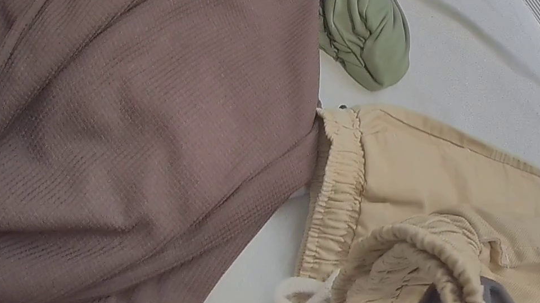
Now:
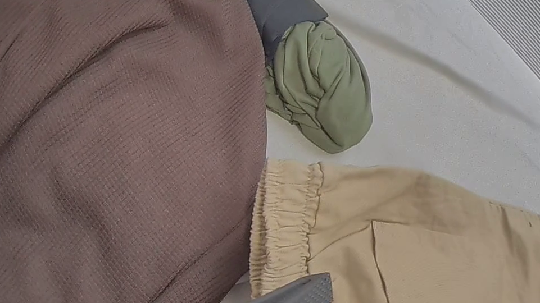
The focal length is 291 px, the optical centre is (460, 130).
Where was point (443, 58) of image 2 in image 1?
[470, 14]
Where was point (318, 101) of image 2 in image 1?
[364, 41]
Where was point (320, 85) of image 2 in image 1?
[366, 27]
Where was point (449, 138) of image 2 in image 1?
[472, 90]
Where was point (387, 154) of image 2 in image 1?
[419, 97]
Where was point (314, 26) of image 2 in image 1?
out of view
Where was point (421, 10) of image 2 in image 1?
out of view
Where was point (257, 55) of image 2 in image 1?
out of view
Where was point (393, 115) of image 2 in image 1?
[425, 62]
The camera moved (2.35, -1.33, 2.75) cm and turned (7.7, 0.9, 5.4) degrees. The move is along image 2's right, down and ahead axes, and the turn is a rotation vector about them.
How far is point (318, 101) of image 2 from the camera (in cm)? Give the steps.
Match in image 1: (364, 41)
Lens distortion: too large to triangulate
Depth by eye ≈ 23.6 cm
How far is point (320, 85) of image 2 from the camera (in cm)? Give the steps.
Match in image 1: (366, 27)
Lens distortion: too large to triangulate
Depth by eye ≈ 23.4 cm
